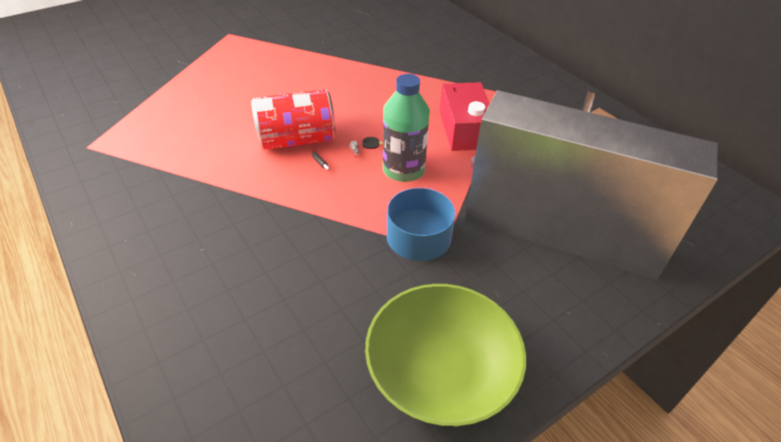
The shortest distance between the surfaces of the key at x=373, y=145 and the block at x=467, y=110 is 2.8 inches.
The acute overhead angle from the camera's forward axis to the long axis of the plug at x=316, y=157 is 38 degrees.
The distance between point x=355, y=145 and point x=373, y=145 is 1.2 inches.
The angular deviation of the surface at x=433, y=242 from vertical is 0 degrees.
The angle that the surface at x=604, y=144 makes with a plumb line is 89 degrees.
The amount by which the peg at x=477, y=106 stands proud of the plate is 0.4 inches.
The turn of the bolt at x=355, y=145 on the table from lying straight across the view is 79 degrees.
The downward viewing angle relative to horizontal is 46 degrees.
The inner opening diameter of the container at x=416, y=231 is 3.1 inches.
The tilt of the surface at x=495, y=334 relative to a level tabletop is 47 degrees.
